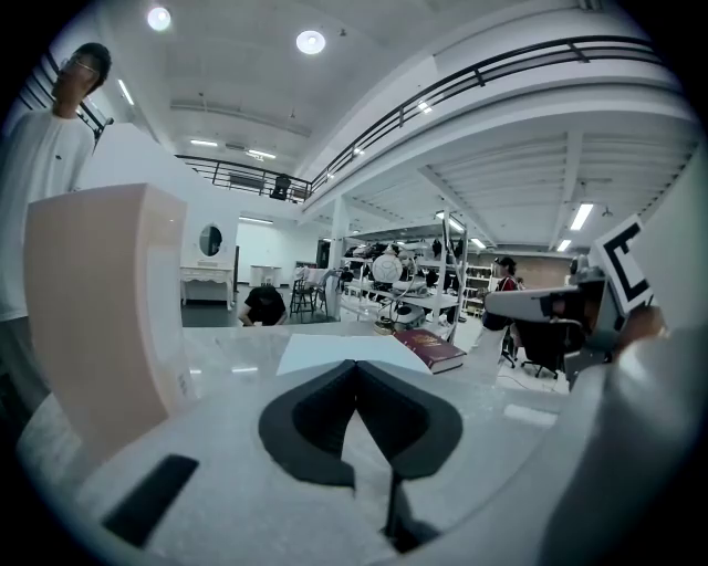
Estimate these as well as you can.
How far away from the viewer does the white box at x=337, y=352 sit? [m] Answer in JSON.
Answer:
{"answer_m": 0.39}
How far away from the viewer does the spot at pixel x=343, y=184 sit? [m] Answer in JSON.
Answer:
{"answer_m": 2.91}
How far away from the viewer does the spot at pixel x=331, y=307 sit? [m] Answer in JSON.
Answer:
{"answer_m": 3.06}
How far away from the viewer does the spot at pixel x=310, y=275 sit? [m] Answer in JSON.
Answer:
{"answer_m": 2.09}
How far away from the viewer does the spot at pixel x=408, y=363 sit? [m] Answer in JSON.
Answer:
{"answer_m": 0.35}
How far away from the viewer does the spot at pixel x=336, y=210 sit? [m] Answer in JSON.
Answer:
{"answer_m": 3.11}
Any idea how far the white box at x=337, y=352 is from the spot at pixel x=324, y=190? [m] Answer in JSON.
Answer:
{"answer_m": 3.81}
